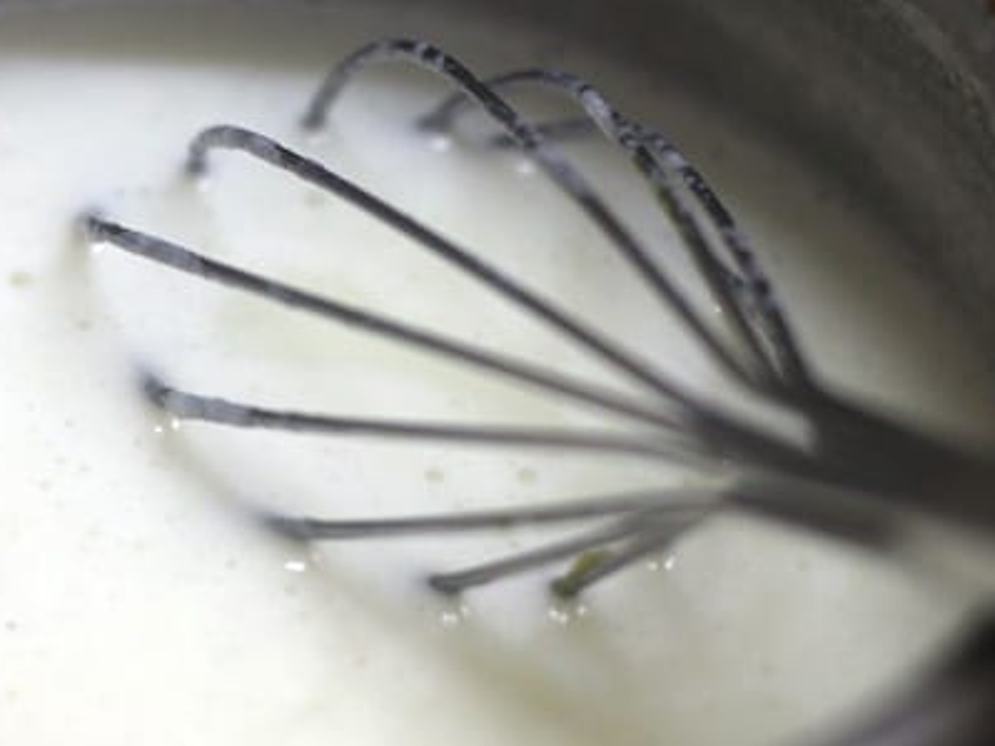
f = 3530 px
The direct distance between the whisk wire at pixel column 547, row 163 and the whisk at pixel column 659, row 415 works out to 3.6 cm.
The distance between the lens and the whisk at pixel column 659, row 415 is 41.3 cm.
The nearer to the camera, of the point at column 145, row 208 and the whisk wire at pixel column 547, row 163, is the whisk wire at pixel column 547, row 163.
